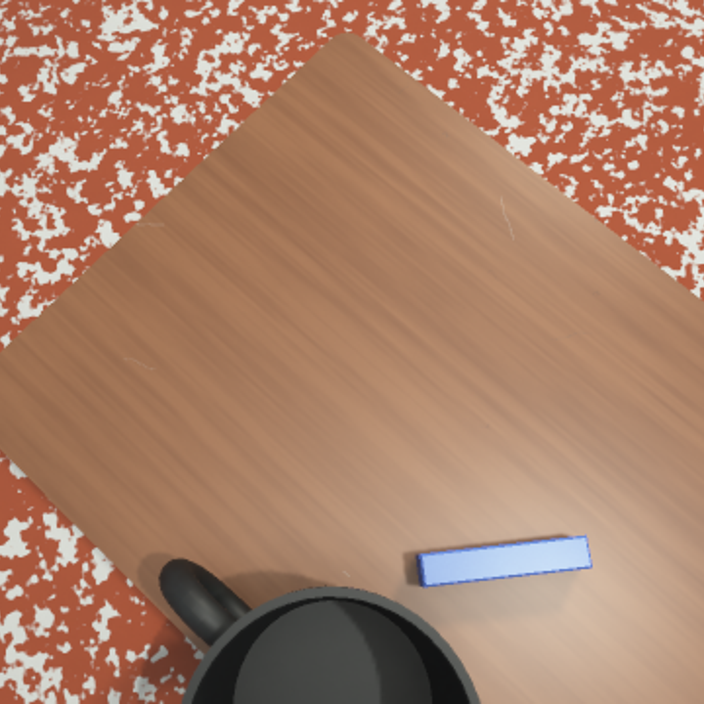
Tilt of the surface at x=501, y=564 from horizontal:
0°
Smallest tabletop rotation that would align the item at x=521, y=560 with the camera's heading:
80°
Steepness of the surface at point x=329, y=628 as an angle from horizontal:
0°
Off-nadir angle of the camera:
15°
